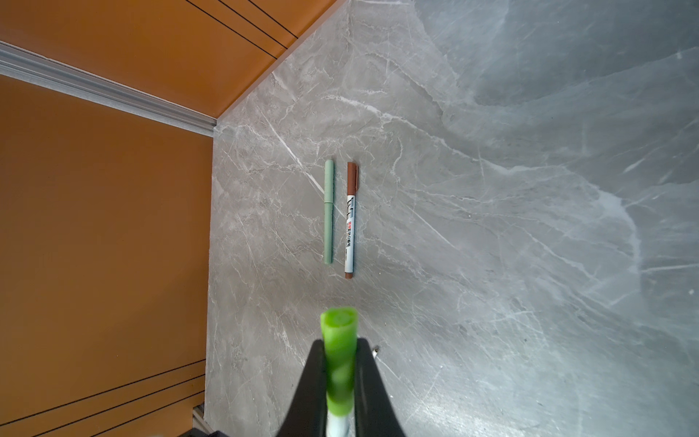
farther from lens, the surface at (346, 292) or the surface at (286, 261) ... surface at (286, 261)
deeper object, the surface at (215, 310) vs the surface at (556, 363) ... surface at (215, 310)
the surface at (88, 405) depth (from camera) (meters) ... 0.50
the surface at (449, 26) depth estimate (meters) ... 0.26
